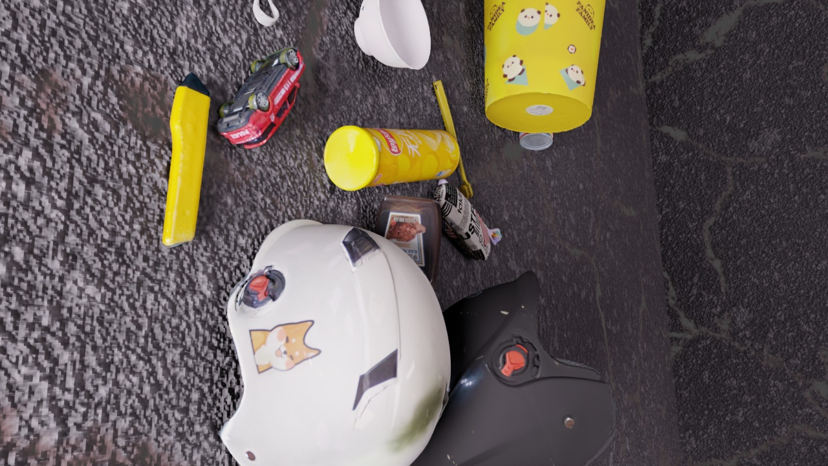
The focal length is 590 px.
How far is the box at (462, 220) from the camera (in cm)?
90.0
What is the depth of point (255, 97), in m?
0.55
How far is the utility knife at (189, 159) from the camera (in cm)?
50.2
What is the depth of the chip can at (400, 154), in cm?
73.9
